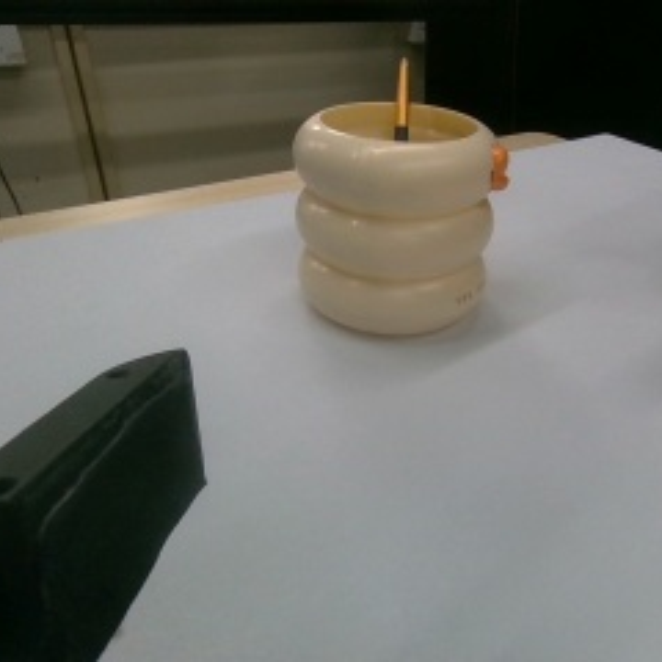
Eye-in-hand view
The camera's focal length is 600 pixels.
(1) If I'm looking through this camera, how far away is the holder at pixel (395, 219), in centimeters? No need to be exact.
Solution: 27 centimeters.
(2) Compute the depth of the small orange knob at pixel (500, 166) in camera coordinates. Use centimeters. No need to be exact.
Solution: 28 centimeters.
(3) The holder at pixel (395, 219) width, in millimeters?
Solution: 97 millimeters.
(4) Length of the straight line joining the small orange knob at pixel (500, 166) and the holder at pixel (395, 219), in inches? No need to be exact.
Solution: 2 inches.
